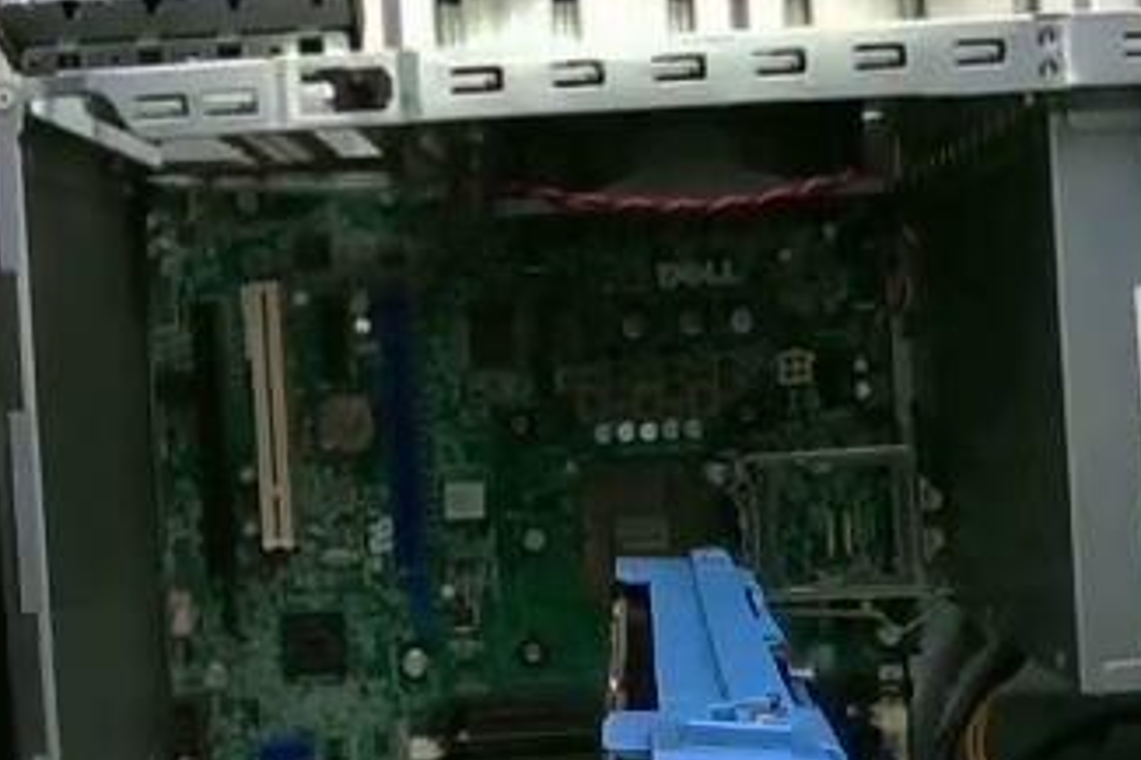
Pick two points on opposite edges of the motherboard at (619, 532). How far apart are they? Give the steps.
True size: about 24.7 cm
Endpoints: (166, 555), (928, 517)
Apparent size = sqrt((928 - 166)^2 + (555 - 517)^2) = 763 px
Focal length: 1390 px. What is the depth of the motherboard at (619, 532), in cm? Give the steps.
Depth = focal length * true size / apparent size = 1390 * 24.7 / 763 = 45.0 cm
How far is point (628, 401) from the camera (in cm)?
45.7
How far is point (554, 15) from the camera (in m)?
0.471
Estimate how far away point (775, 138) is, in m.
0.315
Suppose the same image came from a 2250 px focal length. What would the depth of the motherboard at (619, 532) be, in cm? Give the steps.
Depth = focal length * true size / apparent size = 2250 * 24.7 / 763 = 72.8 cm
